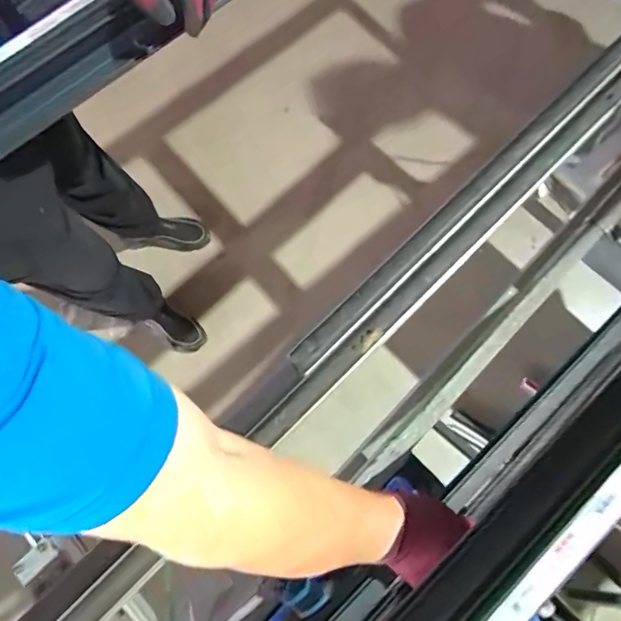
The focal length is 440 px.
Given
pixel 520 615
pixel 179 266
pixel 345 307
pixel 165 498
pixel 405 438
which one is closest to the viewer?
pixel 165 498

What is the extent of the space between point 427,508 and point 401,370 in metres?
0.759

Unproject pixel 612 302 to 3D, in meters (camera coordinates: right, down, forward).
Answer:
(0.829, -0.023, 1.221)

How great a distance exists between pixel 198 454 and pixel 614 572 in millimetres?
1429

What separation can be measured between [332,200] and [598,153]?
83.1 centimetres

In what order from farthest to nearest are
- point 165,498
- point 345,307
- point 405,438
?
point 405,438, point 345,307, point 165,498

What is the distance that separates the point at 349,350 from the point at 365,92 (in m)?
1.273

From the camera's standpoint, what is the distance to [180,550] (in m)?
0.259

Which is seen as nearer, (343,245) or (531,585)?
(531,585)

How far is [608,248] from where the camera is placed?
0.808 metres

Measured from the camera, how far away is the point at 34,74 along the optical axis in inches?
18.90

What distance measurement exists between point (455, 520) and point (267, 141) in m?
1.253

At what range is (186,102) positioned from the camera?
4.252 feet

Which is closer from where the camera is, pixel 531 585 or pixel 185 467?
pixel 185 467

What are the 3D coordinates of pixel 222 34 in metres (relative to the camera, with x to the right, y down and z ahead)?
(-0.245, -0.763, 1.188)

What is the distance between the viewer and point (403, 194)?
141.1 centimetres

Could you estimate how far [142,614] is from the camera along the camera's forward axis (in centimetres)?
53.5

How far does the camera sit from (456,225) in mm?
476

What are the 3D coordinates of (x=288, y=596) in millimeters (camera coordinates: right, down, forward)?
(-29, 360, 553)

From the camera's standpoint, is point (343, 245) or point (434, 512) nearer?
point (434, 512)

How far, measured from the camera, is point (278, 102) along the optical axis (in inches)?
55.26

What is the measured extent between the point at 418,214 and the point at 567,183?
0.438 m

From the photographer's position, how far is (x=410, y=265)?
477mm
